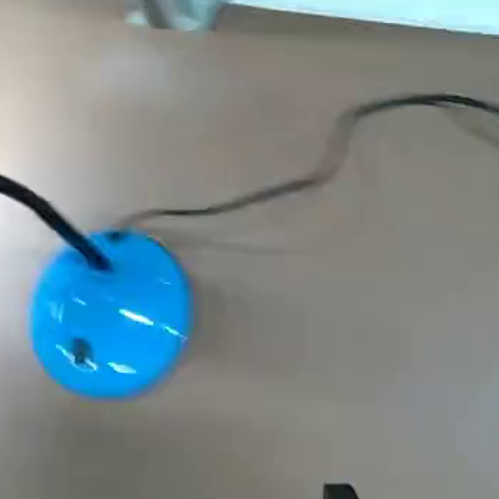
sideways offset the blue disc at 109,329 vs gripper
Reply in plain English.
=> It's 5.7 centimetres left.
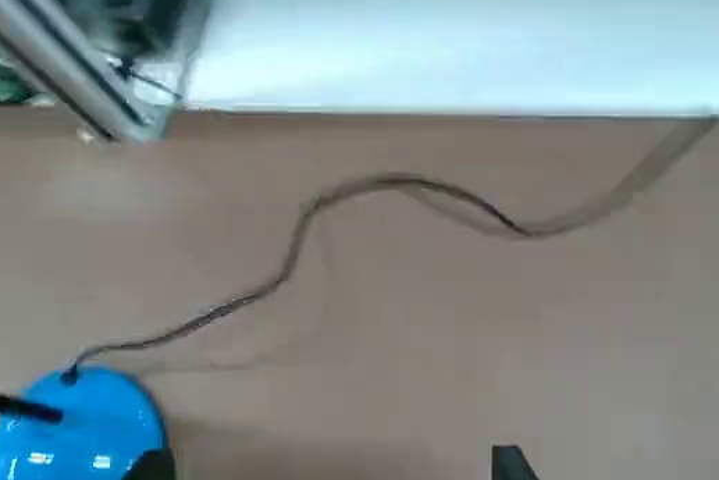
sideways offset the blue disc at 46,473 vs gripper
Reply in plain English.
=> It's 20.6 centimetres left.
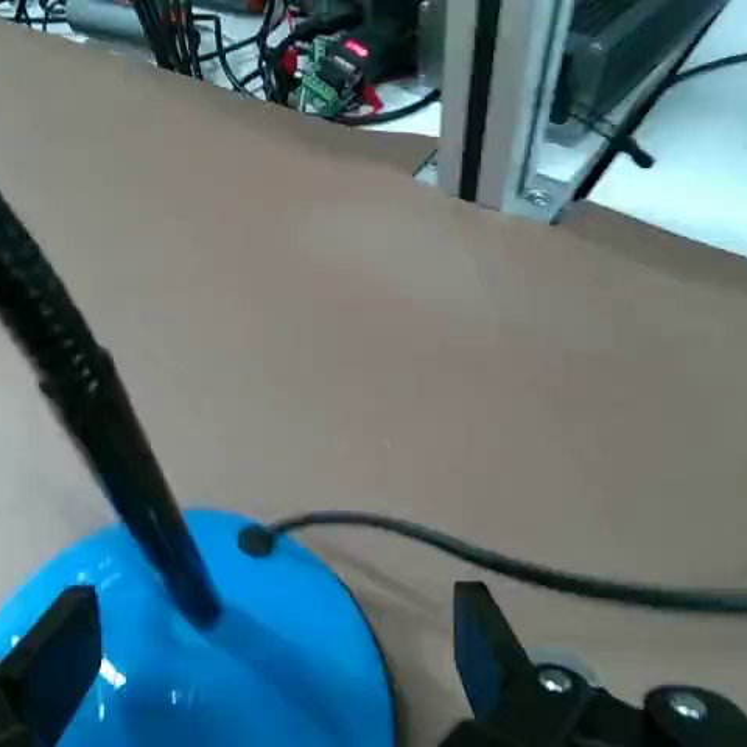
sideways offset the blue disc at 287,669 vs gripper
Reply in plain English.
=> It's 0.1 centimetres right.
